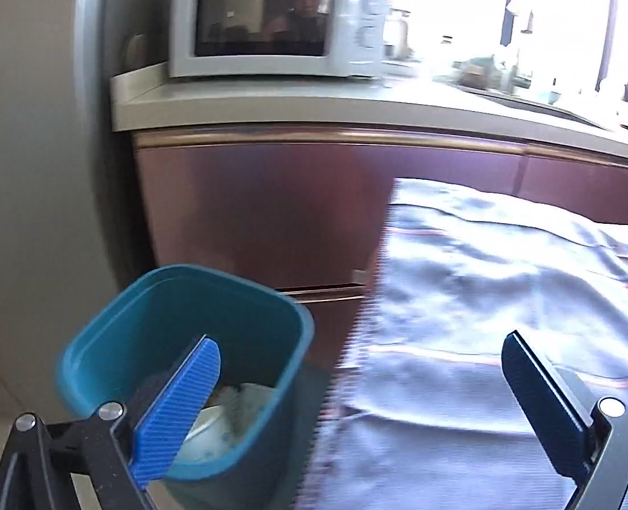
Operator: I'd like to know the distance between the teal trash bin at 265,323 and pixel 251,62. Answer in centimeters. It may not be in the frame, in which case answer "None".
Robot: 52.7 cm
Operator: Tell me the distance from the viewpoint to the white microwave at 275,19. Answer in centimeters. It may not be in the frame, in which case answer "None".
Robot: 57.6 cm
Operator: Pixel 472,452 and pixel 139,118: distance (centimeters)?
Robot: 55.8 cm
